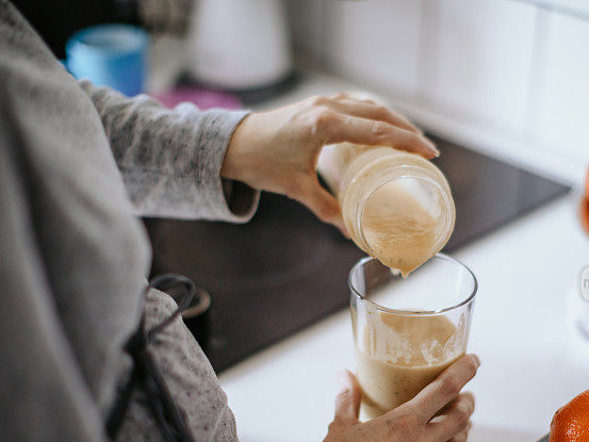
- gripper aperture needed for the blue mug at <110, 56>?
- 8.6 centimetres
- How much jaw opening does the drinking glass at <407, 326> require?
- 8.7 centimetres
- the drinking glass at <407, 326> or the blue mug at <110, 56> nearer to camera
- the drinking glass
